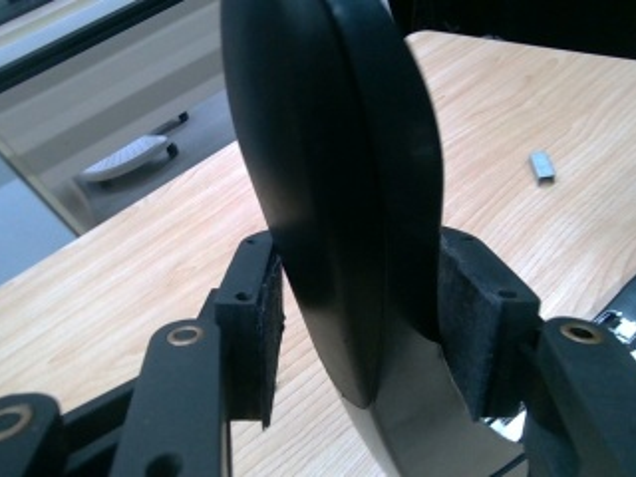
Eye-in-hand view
how far away is the point at [571, 348] from the camera in this shot
Measure in centimetres. Tell me briefly.
Approximately 6.4 cm.
how far away is the point at [362, 267] from the camera in this shot
Measure in centimetres. Tell me briefly.
Approximately 7.3 cm.
how far away is the point at [150, 255] from the camera in this shot
Measure in centimetres. Tell me briefly.
Approximately 45.3 cm.
how far away is the point at [205, 271] from the camera in this shot
Measure in centimetres. Tell me briefly.
Approximately 40.9 cm.
how far away is the point at [197, 110] from the camera in this shot
Measure in centimetres. Tell me briefly.
Approximately 218.0 cm.
